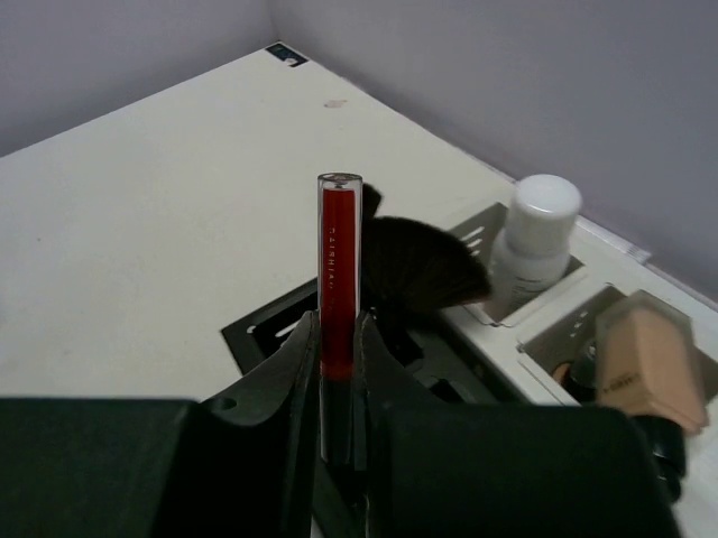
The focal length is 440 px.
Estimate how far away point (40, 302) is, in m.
0.475
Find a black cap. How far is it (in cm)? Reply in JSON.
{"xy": [664, 434], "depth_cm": 18.2}
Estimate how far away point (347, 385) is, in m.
0.143
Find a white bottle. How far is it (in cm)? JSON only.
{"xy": [530, 251], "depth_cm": 24.7}
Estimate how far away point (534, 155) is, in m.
0.496
